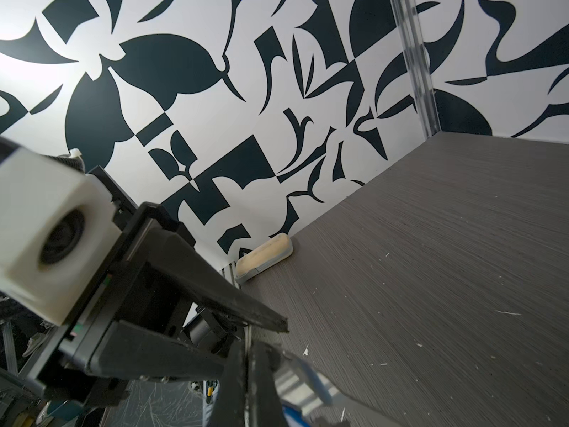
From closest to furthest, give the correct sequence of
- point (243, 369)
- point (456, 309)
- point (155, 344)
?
point (243, 369)
point (155, 344)
point (456, 309)

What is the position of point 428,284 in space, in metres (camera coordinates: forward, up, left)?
(0.449, -0.113, -0.238)

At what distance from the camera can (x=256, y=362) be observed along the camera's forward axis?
0.255 ft

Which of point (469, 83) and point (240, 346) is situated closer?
point (240, 346)

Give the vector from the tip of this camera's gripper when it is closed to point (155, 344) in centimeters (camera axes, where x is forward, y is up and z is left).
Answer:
(1.1, -0.6, 4.4)

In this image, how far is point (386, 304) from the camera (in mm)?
451

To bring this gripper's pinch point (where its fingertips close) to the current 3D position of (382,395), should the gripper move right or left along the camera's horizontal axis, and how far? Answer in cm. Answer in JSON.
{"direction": "right", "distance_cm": 14.9}

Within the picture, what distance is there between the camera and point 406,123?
31.58 inches

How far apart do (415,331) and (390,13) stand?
0.711 metres

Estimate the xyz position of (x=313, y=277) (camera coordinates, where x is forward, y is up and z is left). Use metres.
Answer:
(0.572, -0.141, -0.062)

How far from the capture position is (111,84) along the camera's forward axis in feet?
1.685

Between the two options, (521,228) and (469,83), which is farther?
(469,83)

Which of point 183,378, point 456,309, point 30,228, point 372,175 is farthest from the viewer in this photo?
point 372,175

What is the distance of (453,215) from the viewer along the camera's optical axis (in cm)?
53.2

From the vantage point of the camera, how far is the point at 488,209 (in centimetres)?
50.8

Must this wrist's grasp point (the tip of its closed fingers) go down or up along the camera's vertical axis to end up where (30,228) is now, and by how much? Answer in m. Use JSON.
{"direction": "up", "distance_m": 0.048}

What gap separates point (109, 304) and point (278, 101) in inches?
25.41

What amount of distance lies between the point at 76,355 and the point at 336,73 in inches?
29.86

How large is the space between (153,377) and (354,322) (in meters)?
0.406

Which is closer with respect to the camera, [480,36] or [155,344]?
[155,344]

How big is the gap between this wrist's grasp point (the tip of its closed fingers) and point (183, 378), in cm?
6.0

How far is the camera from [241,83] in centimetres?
61.1

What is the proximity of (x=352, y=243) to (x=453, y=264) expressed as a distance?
0.190 metres

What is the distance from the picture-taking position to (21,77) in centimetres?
45.2

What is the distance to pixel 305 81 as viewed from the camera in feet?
2.178

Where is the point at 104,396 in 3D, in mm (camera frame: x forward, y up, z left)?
(109, -89, 93)

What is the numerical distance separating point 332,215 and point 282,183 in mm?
174
